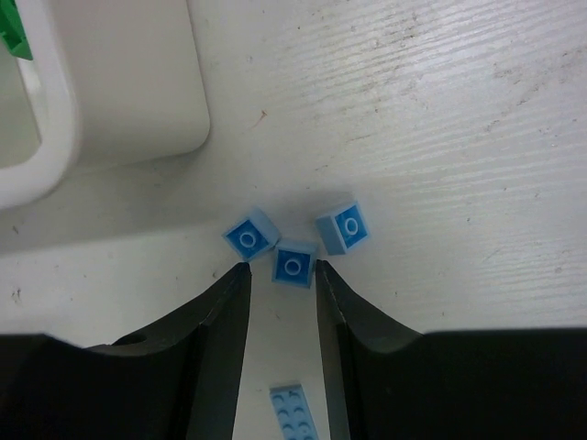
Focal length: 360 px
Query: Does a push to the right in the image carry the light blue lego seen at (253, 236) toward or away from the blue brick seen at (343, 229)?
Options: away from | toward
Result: toward
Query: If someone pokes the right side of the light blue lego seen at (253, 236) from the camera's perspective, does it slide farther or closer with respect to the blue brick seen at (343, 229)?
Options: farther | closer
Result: farther
